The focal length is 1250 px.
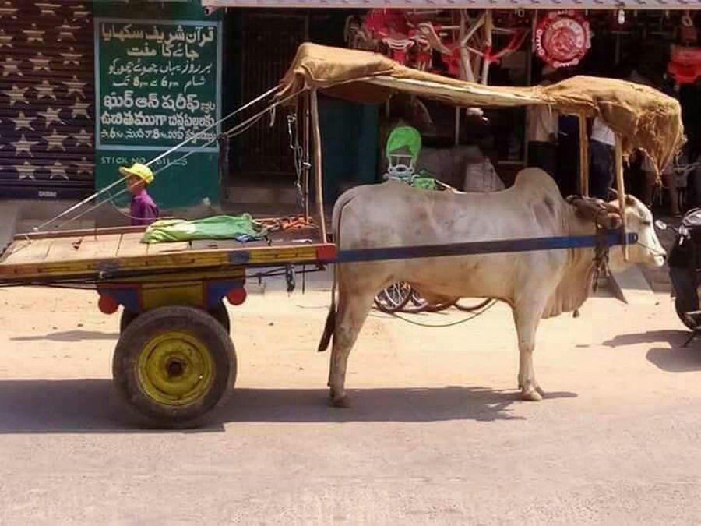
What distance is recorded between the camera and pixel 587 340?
421 inches

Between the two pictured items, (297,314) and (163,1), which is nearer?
(297,314)

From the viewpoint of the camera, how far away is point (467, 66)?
12.2 metres

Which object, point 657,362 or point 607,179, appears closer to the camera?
point 657,362

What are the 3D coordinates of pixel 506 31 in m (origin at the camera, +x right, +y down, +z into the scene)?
(1.60, -2.37, 12.84)

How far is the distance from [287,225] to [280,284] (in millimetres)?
3996

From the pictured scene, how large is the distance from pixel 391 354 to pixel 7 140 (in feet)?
22.1

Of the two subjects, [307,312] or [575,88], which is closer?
[575,88]

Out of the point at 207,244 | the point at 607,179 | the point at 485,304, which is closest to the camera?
the point at 207,244

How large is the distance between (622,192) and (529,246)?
72cm

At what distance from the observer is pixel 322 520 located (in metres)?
5.98

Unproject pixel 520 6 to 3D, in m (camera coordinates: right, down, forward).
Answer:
(1.68, -2.52, 12.33)

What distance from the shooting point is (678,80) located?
46.1ft

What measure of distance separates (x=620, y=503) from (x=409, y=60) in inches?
278

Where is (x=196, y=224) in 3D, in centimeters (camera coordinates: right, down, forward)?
(-99, -24, 803)

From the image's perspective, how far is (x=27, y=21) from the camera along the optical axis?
14422mm

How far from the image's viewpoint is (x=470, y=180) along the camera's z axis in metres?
14.6

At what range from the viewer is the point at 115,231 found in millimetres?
8680

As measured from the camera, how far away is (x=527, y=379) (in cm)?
834

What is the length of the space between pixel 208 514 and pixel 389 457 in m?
1.33

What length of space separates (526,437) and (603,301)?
5.07 metres

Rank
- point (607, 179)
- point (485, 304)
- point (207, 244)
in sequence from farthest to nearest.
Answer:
point (607, 179) → point (485, 304) → point (207, 244)

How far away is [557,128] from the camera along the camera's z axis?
47.7 ft
